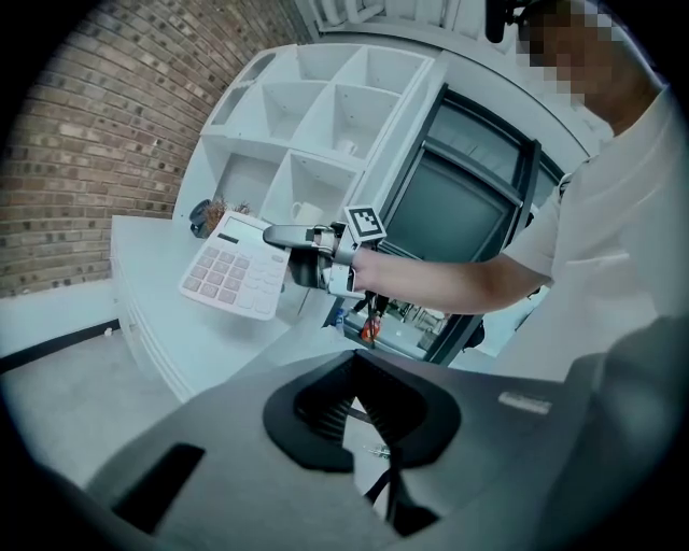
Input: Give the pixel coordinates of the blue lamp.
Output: I don't see a blue lamp.
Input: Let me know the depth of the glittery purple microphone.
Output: I don't see any glittery purple microphone in this image.
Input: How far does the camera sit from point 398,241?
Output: Approx. 1157 millimetres.
